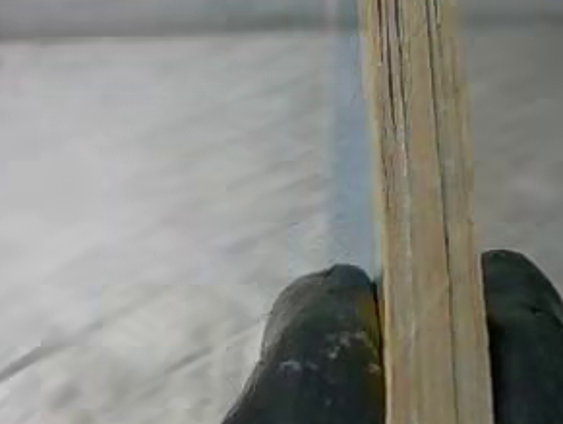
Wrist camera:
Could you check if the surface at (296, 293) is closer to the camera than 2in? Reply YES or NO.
NO
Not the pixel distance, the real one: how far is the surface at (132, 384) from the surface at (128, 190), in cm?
32.0cm
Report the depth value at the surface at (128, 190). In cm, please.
89.4cm
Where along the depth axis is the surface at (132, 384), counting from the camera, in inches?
24.4in
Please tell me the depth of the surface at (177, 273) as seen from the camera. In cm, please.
75.1cm
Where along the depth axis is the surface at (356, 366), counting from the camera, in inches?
2.6in
